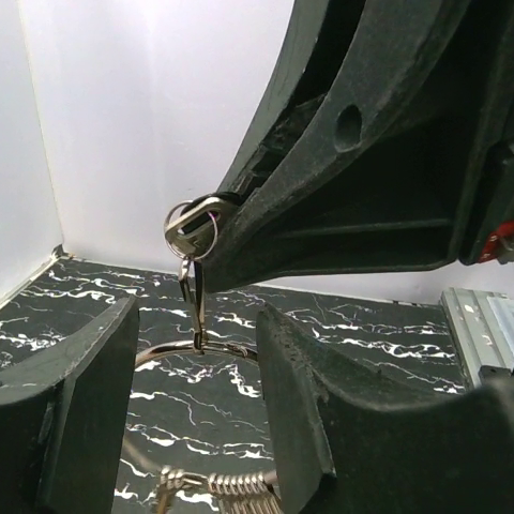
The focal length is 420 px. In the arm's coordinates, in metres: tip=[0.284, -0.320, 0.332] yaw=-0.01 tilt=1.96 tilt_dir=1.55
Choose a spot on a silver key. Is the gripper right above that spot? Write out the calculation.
Silver key: pixel (186, 228)
Going straight down, the gripper lands at: (194, 313)
Offset right in the image ≈ -0.001 m
Offset up in the image ≈ -0.004 m
Image right, in the arm's axes = (cos(yaw), sin(yaw)) = (cos(-0.01), sin(-0.01)) = (1.000, -0.010)
Image up, in the arm's axes = (-sin(yaw), cos(yaw)) = (0.010, 1.000)
Move = offset right · image right + offset up · image up = -0.001 · (1.000, -0.010) + (-0.004) · (0.010, 1.000) = (-0.001, -0.004) m
Goal = tip + move = (0.284, -0.320) + (-0.001, -0.004) = (0.283, -0.324) m
Distance to move = √((-0.001)² + (-0.004)²) = 0.004 m
Lined up (within 0.02 m)? 0.004 < 0.02, so yes
